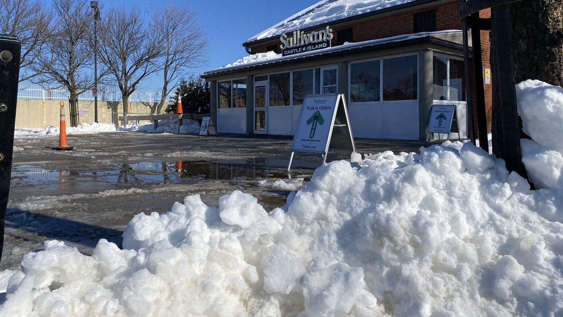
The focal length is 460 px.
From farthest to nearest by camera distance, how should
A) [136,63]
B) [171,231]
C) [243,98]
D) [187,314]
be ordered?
[136,63] → [243,98] → [171,231] → [187,314]

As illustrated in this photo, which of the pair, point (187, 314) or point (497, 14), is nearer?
point (187, 314)

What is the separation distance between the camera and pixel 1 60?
172 centimetres

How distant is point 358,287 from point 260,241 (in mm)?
580

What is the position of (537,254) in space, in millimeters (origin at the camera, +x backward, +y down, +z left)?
(-2178, 452, -1208)

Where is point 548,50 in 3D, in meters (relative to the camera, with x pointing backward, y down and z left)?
(-2.86, -0.67, -1.65)

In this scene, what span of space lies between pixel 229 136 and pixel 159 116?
7.03 meters

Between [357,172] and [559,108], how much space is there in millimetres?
1180

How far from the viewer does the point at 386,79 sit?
48.8ft

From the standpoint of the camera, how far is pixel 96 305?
6.42 ft

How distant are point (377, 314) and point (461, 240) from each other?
1.96ft

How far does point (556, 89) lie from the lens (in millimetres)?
2641

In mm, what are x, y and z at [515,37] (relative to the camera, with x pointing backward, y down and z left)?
(-2953, -775, -1501)

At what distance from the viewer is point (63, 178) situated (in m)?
6.54

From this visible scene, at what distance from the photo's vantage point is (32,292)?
1.99 metres

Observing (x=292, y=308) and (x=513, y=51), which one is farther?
(x=513, y=51)

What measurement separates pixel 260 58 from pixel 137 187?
15.9 meters

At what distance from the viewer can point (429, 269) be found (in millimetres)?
2252

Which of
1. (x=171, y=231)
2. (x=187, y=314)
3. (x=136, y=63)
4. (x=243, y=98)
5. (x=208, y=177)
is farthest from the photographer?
(x=136, y=63)

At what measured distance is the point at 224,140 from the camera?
1585cm

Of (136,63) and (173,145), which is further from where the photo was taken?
(136,63)

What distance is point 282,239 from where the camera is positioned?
2506mm

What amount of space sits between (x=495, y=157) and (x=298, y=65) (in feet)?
49.7
